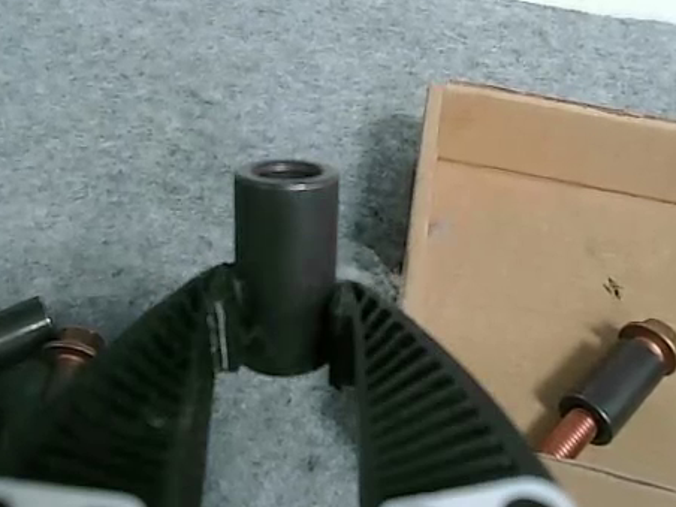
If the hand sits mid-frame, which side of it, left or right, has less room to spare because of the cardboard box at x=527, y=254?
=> Right.
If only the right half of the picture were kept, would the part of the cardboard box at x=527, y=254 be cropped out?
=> No.
